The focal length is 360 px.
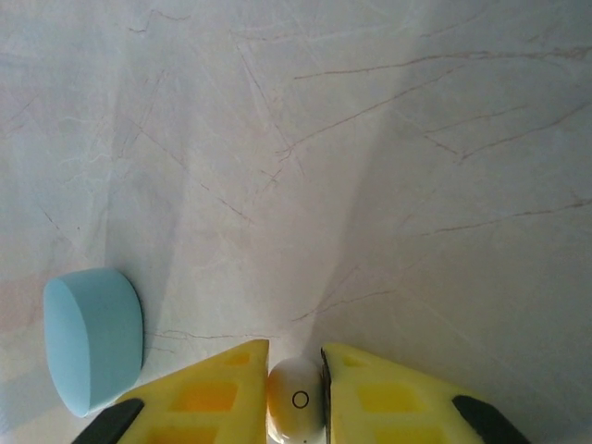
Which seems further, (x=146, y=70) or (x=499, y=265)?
(x=146, y=70)

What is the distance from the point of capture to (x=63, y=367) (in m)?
0.144

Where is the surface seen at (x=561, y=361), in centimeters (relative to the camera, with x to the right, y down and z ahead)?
(4.8, 2.4, 6.4)

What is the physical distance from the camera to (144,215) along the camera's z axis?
136 mm

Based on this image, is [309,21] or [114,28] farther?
[114,28]

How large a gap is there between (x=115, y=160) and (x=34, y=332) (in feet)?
0.554

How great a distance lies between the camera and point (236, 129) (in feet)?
0.333

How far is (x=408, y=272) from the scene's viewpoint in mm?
78

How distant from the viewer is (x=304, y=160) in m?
0.089

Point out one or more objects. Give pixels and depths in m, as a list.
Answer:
- blue case (92, 338): 0.128 m
- white held bud (298, 400): 0.086 m

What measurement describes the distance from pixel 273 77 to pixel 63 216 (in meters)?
0.146

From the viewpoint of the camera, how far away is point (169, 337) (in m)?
0.139

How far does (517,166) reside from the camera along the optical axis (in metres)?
0.063

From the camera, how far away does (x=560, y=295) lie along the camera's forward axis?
6.2 cm

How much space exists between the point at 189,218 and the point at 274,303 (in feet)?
0.136

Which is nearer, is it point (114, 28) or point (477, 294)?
point (477, 294)

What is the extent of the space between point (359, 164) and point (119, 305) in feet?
0.355

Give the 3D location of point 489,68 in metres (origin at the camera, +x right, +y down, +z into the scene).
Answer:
(0.035, -0.027, 0.063)
